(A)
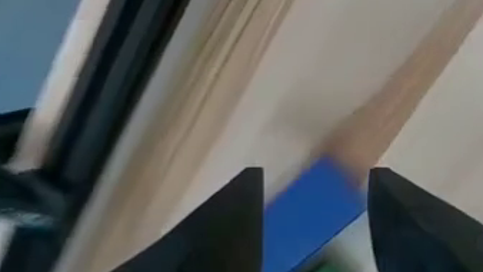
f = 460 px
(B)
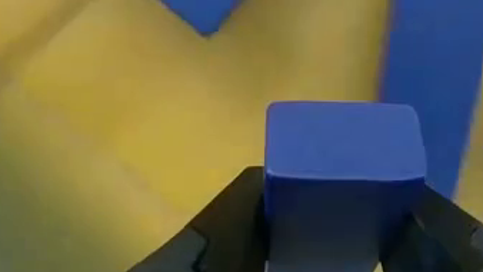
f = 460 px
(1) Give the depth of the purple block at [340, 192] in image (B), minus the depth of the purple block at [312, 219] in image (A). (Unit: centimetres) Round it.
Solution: -10 cm
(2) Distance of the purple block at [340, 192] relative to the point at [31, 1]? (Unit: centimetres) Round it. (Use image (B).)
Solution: around 12 cm
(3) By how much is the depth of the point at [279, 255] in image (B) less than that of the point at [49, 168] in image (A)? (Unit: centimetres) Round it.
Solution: 12 cm
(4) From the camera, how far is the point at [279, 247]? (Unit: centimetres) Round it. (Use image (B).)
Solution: around 9 cm
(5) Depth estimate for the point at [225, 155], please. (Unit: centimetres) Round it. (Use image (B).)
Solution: around 15 cm
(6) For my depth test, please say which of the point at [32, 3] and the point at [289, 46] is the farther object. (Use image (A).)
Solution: the point at [32, 3]
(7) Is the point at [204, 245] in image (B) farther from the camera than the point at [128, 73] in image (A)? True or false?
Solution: false
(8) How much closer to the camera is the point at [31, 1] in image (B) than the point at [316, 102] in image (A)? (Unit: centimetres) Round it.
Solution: 3 cm
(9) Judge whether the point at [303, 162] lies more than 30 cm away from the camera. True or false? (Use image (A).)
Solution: false
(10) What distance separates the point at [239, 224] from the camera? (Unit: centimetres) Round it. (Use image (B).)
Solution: around 8 cm
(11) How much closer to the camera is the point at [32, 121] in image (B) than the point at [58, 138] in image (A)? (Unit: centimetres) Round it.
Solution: 6 cm
